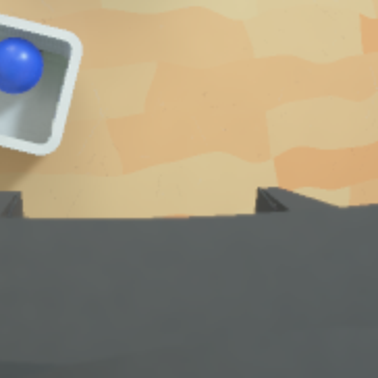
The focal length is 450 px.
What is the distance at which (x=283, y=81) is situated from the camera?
0.417 m

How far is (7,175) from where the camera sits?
0.339 m

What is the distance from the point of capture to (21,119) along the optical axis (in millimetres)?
336

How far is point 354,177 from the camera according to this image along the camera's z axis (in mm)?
454

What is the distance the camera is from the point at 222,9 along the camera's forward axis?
1.284 ft
